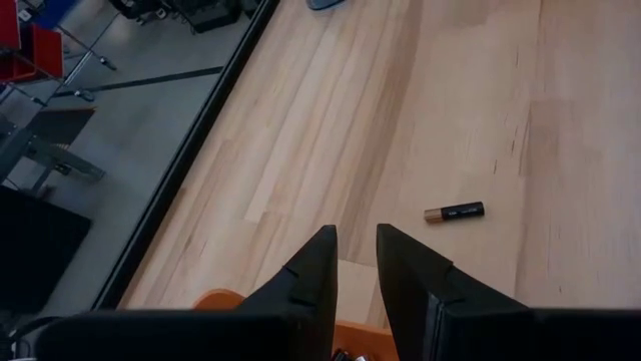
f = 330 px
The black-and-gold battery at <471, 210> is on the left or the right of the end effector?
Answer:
right
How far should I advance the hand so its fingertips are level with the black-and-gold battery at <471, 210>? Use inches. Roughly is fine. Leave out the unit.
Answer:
5
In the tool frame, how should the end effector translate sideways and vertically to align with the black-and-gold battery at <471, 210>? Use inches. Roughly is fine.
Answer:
right 4; down 2
